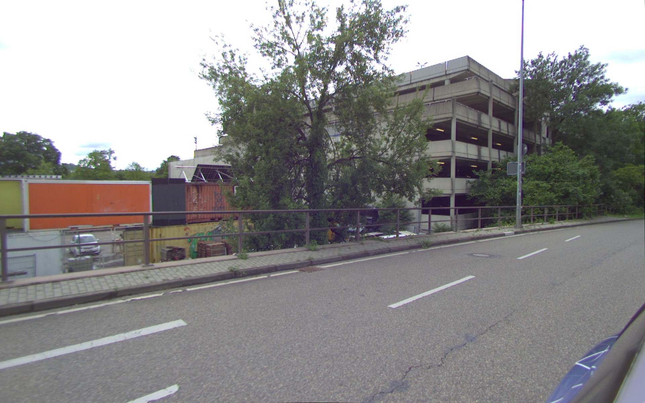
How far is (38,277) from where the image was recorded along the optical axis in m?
17.3

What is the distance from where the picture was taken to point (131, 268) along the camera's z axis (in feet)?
66.9

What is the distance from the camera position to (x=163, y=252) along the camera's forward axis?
2023cm

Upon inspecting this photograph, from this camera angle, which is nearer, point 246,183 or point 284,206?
point 246,183

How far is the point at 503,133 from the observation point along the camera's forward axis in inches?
1372

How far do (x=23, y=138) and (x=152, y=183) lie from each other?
3067 inches

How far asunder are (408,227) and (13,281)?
83.9 feet

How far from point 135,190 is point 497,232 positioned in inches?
781

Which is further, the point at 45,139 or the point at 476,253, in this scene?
the point at 45,139

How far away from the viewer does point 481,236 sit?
1334 cm

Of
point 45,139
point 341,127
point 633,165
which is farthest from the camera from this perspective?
point 45,139

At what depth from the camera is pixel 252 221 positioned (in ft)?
35.7

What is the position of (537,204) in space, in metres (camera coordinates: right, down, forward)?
(14.86, 0.43, 22.60)

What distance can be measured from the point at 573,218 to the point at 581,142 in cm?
1339

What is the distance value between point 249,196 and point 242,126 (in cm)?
227

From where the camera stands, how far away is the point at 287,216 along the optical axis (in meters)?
9.69

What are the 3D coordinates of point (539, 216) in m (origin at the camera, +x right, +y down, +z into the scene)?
(15.22, 1.26, 22.90)

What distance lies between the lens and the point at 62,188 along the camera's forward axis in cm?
1788

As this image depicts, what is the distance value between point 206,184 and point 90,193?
6.87 m

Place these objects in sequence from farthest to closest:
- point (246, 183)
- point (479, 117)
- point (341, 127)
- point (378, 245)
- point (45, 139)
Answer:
point (45, 139), point (479, 117), point (341, 127), point (378, 245), point (246, 183)

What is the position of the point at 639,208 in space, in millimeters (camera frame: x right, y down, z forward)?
(33099, 1075, 34338)

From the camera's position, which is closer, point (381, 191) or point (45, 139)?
point (381, 191)

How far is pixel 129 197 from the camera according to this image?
20.1m
